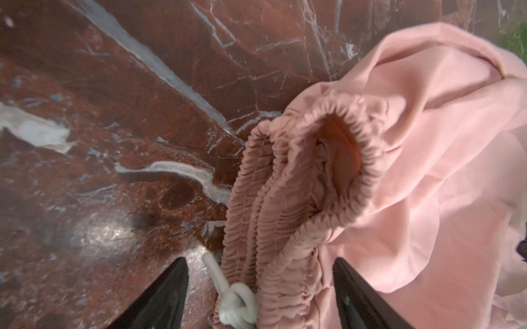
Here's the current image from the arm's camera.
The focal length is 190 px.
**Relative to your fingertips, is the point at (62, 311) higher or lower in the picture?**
lower

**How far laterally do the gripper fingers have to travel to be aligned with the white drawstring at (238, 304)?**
1.1 cm to the left

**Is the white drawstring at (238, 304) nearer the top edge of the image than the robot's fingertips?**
no

